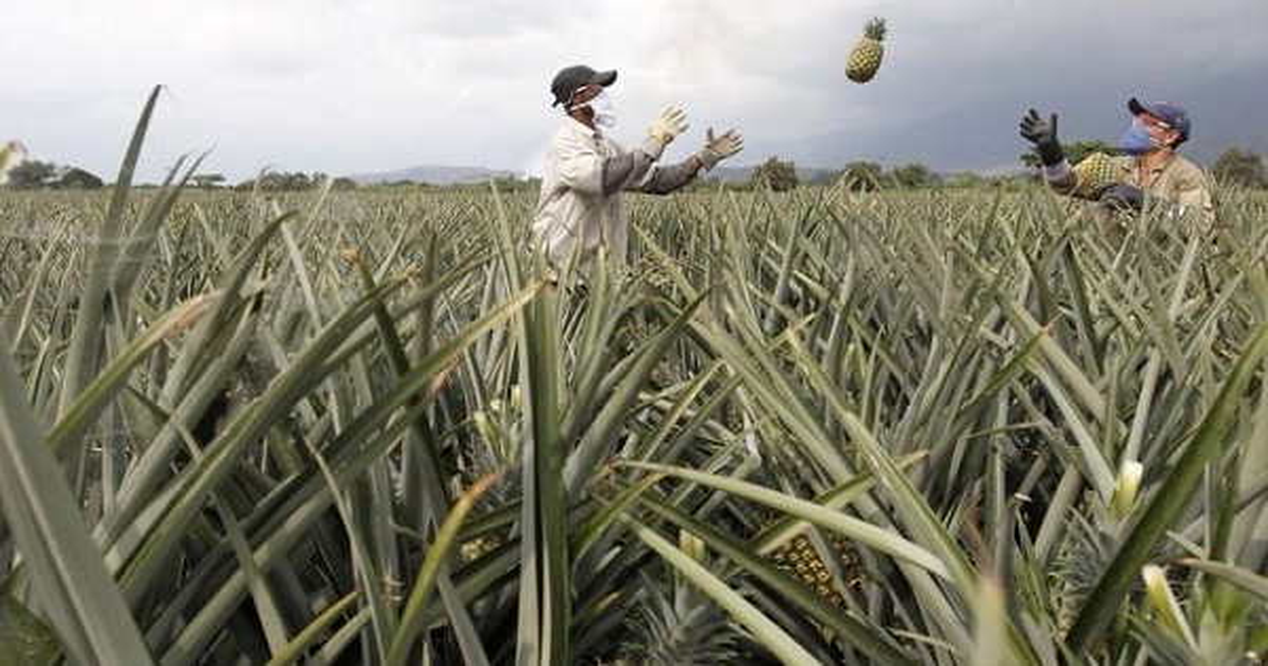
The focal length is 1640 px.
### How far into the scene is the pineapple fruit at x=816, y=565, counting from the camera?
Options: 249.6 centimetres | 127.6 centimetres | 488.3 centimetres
249.6 centimetres

